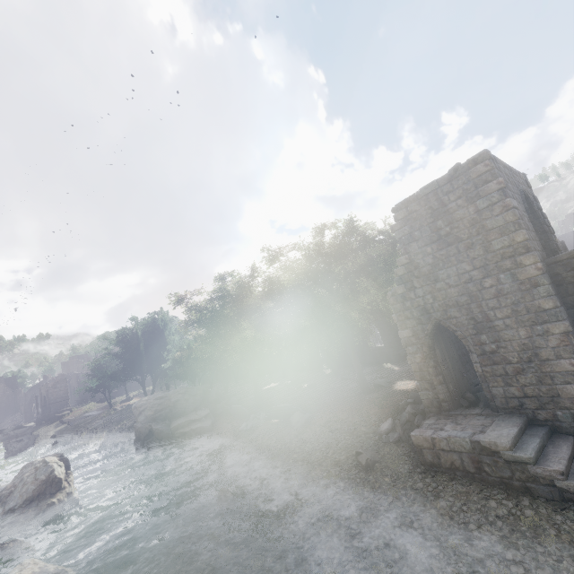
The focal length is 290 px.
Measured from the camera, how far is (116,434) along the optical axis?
30.8 metres

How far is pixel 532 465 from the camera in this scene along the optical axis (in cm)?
866

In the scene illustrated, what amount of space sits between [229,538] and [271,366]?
33.3 meters

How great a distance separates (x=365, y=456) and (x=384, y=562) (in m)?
4.33

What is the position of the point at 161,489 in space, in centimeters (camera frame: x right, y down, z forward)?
(-768, 1241, 1761)

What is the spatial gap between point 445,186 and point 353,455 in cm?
1278

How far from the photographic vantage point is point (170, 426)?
2481 cm

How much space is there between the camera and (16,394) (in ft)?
243

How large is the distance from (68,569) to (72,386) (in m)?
79.4

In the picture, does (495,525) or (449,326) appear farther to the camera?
(449,326)

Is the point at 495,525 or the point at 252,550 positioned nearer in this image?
the point at 495,525

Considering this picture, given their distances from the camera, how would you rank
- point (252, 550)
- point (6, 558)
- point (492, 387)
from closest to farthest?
point (252, 550) < point (492, 387) < point (6, 558)

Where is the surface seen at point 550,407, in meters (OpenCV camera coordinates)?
(9.18, 4.21, 10.01)

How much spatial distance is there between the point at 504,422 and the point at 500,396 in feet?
3.62

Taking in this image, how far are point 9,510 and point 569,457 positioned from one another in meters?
26.8

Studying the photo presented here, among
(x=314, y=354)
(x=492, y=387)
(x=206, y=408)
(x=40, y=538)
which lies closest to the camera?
(x=492, y=387)

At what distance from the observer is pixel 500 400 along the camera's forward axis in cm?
1115

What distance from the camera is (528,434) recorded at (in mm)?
9750

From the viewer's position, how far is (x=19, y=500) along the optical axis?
16688mm

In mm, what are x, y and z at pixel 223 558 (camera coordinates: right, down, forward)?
(-2308, 9904, 10477)

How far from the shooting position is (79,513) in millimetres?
17797

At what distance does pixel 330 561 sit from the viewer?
895cm
